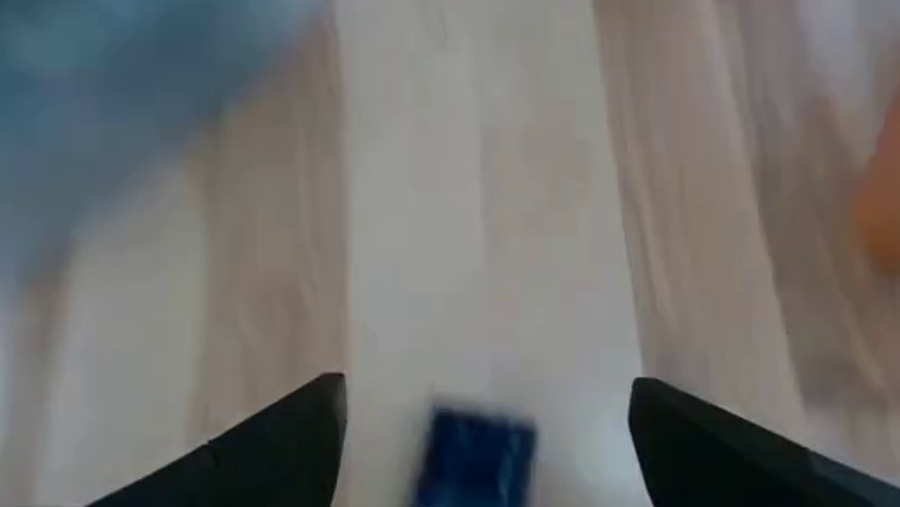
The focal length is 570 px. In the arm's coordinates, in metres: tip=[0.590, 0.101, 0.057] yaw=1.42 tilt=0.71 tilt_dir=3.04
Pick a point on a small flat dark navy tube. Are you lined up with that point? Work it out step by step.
Small flat dark navy tube: pixel (471, 493)
Going straight down, the gripper lands at: (483, 426)
Offset right in the picture ≈ -0.004 m
Offset up in the picture ≈ -0.017 m
Picture right, in the arm's axes = (cos(yaw), sin(yaw)) = (cos(1.42), sin(1.42)) = (0.150, 0.989)
Picture up, in the arm's axes = (-sin(yaw), cos(yaw)) = (-0.989, 0.150)
Move = offset right * picture right + offset up * picture up = -0.004 * (0.150, 0.989) + (-0.017) * (-0.989, 0.150) = (0.016, -0.007) m
Goal = tip + move = (0.590, 0.101) + (0.016, -0.007) = (0.606, 0.094) m
Length of the move = sqrt(0.016^2 + (-0.007)^2) = 0.017 m
Lined up (within 0.02 m)? 0.017 < 0.02, so yes
